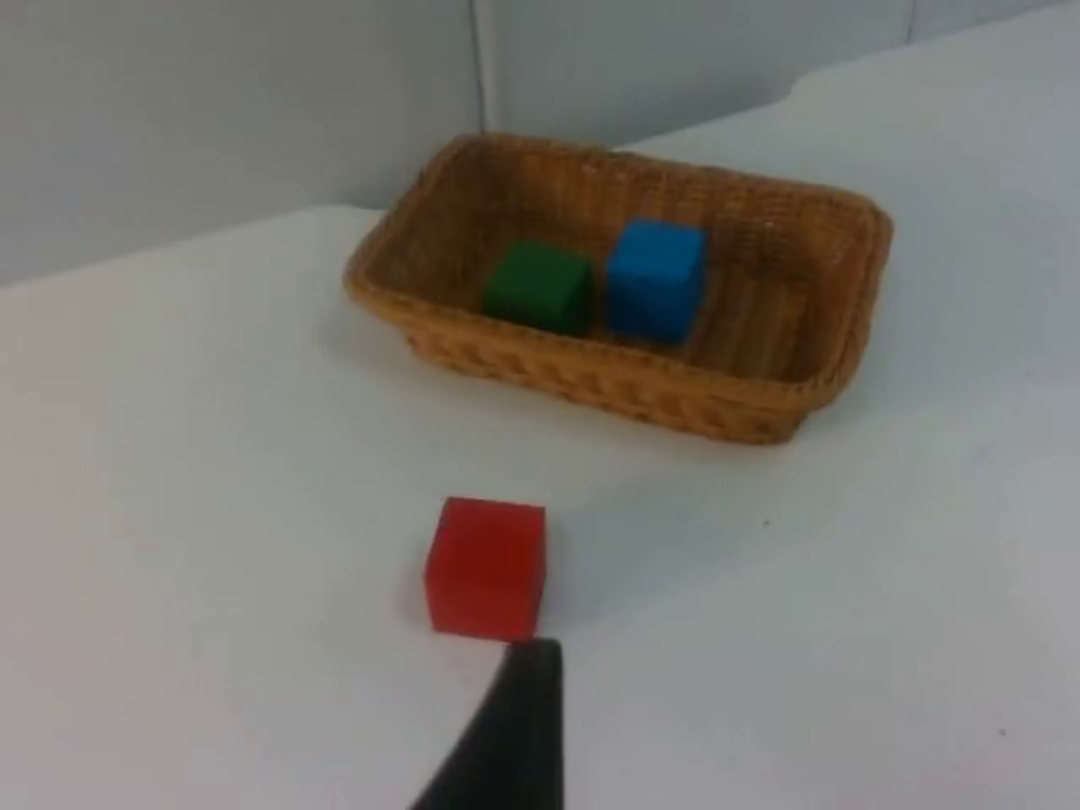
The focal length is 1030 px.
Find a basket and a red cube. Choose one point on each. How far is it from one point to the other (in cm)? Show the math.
Basket: at (589, 380), depth ≈ 58.3 cm
Red cube: at (486, 566), depth ≈ 47.3 cm
Offset in the image plane ≈ 10.4 cm
Depth offset = 58.3 − 47.3 = 11.0 cm
Distance = √(offset in the image plane² + depth offset²) = √(10.4² + 11.0²) = 15.1 cm
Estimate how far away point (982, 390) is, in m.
0.616
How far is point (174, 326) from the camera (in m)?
0.672
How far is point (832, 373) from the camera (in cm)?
53.2
